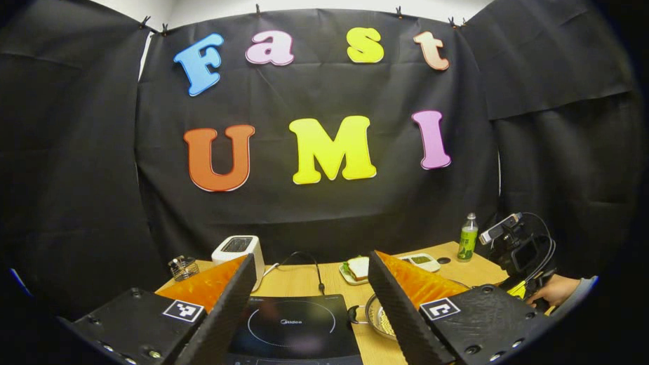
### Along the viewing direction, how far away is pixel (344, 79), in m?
0.878 metres.

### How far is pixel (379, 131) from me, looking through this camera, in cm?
89.4 centimetres.

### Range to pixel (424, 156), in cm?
88.8 centimetres.

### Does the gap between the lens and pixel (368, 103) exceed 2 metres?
Nope.

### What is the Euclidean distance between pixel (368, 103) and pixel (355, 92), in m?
0.078 metres.

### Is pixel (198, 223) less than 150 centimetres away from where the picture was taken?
Yep.

